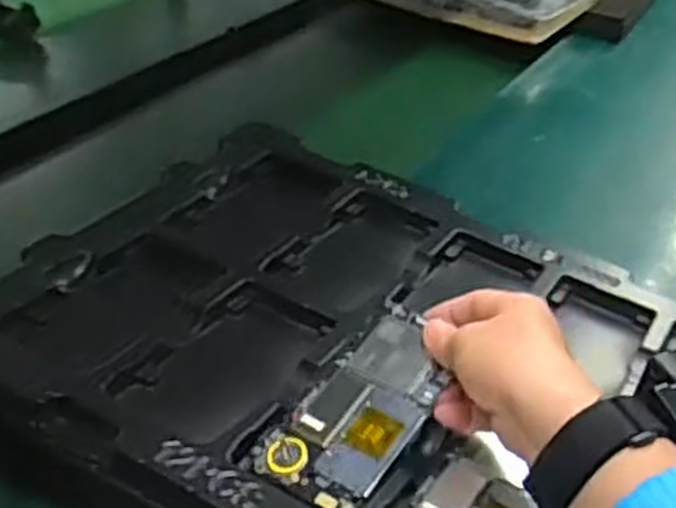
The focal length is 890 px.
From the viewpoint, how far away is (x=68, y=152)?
2.873 feet

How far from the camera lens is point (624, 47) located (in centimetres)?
119.4

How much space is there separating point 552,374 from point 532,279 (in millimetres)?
239

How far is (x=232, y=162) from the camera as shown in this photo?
70.2cm

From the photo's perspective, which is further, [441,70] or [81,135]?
[441,70]

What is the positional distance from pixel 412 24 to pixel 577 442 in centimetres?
91.9

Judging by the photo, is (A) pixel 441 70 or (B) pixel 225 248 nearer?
(B) pixel 225 248

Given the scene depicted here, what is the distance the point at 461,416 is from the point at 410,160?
441 mm

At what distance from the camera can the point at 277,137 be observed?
0.736 meters

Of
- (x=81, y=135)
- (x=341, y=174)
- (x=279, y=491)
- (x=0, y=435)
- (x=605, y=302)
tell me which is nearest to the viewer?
(x=279, y=491)

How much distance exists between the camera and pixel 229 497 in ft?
1.431

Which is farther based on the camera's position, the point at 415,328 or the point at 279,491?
the point at 415,328

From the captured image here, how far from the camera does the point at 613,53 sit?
1178mm

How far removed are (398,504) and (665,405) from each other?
0.488 ft

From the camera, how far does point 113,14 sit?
1.338 m

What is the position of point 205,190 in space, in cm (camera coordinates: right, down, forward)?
(-9.6, -4.6, 67.5)

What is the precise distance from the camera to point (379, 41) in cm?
116.2

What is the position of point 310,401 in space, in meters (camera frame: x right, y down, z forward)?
(-0.014, 0.079, 0.480)

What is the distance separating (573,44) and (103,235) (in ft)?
2.484

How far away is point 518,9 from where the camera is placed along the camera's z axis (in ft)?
3.639

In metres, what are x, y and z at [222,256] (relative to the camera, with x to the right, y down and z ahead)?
(-0.076, 0.002, 0.606)

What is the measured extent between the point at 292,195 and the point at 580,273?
21.9cm

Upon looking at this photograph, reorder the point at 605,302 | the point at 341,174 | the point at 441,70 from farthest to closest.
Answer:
1. the point at 441,70
2. the point at 341,174
3. the point at 605,302
